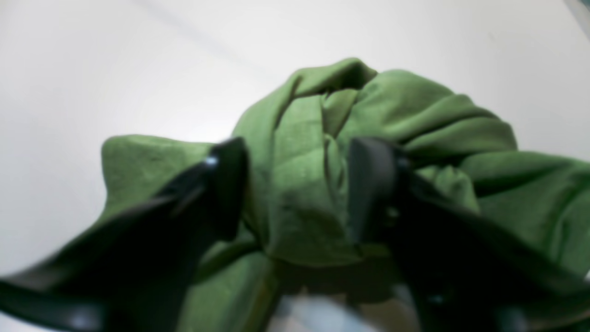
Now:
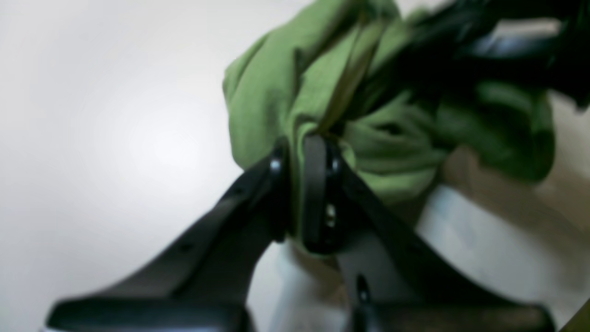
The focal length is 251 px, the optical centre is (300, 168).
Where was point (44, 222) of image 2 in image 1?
out of view
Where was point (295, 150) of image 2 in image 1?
moved
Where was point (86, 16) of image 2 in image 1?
[125, 95]
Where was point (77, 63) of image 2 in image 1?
[91, 139]
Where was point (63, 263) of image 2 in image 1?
out of view
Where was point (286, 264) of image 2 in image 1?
out of view
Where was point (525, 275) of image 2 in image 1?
out of view
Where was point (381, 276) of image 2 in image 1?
on the gripper
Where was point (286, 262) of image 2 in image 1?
out of view
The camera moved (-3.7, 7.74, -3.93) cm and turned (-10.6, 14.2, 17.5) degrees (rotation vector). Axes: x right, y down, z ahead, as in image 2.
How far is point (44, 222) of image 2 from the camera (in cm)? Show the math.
Same point in image 1: out of view, so can't triangulate
Estimated depth ≈ 14.1 cm
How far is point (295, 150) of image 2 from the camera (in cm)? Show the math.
Same point in image 1: it moved, so can't triangulate
Estimated depth ≈ 10.8 cm
